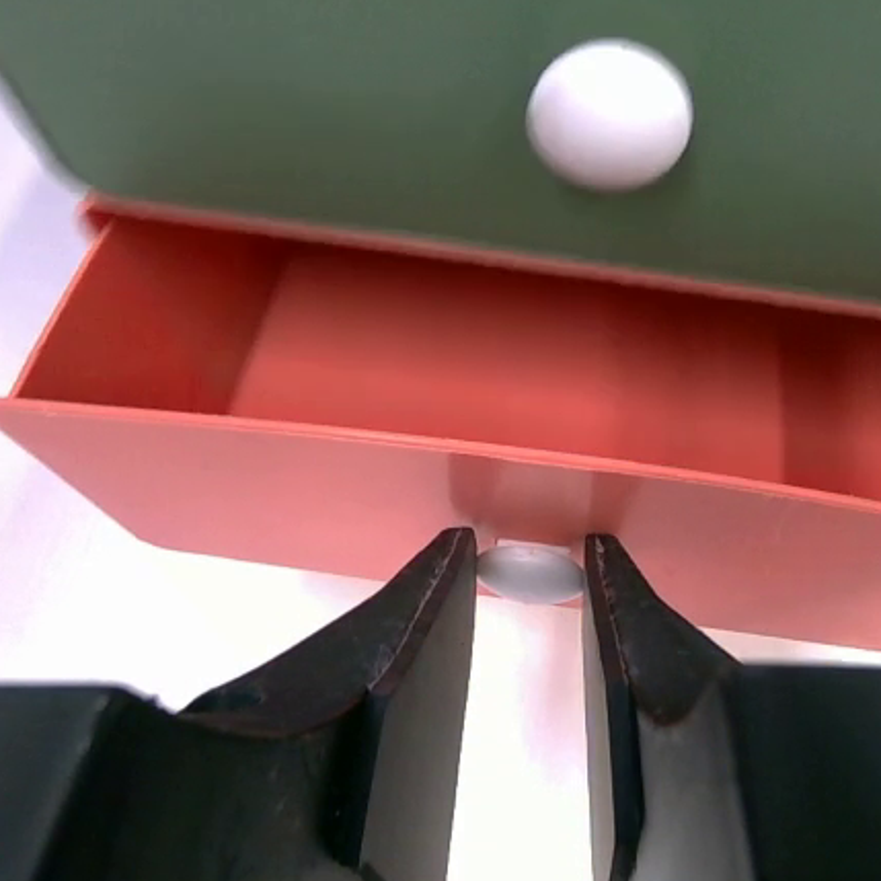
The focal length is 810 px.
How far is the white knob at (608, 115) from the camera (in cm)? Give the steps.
Real span ≈ 2.3 cm
Edges: (528, 115), (691, 115)
Span in pixels = 691 − 528 = 163 px
Distance = focal length × real span ÷ span in pixels = 810 × 2.3 ÷ 163 = 11.4 cm
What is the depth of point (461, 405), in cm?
20.6
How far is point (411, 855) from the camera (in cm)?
9.3
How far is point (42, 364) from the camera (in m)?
0.140
